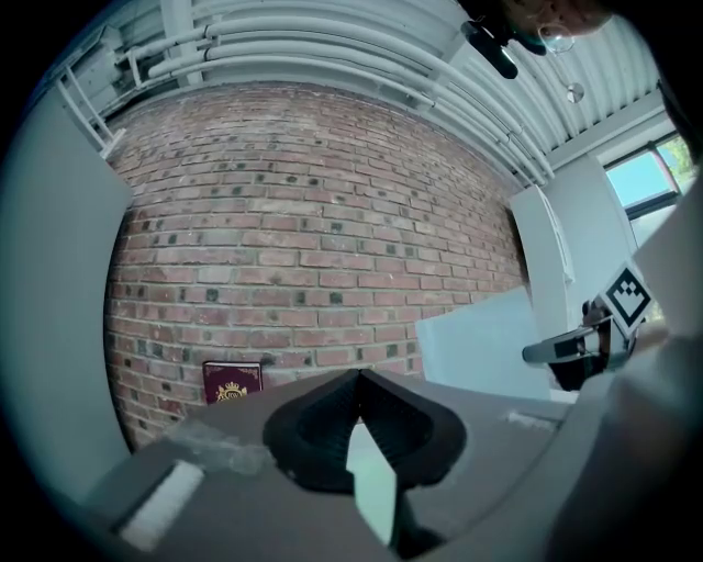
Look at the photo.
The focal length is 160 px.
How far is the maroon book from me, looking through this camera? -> around 31.2 cm
